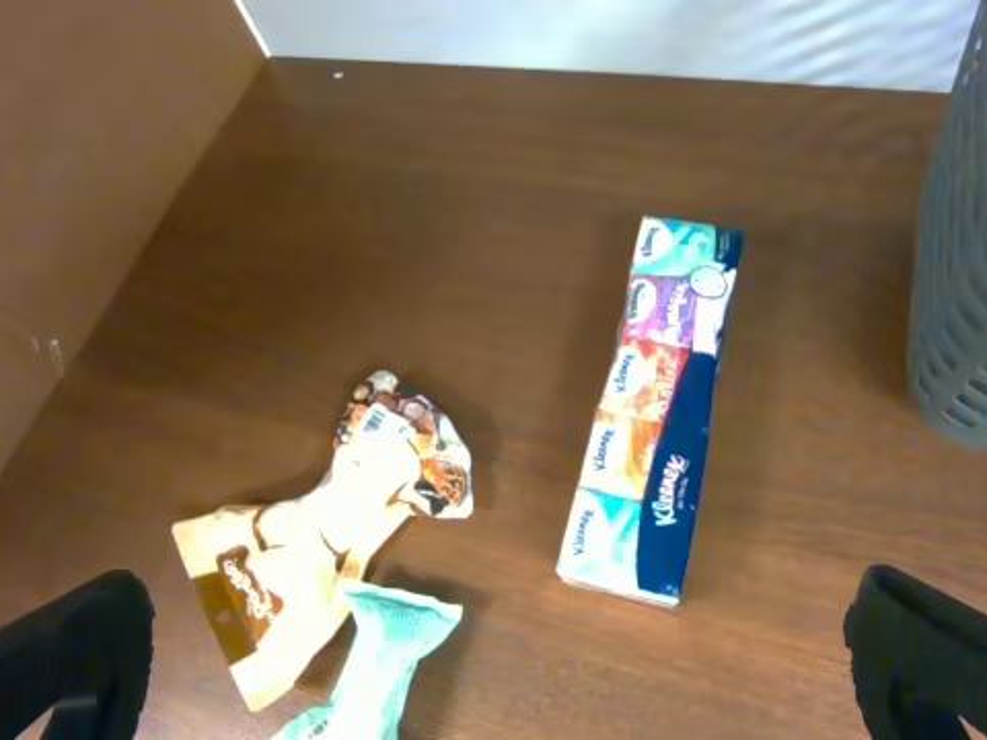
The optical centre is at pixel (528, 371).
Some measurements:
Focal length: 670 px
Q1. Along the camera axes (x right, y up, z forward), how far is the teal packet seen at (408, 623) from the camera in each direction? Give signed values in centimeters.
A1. (-7.6, -16.2, 42.8)

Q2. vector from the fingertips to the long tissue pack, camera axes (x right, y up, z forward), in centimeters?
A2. (6.1, -6.8, 30.0)

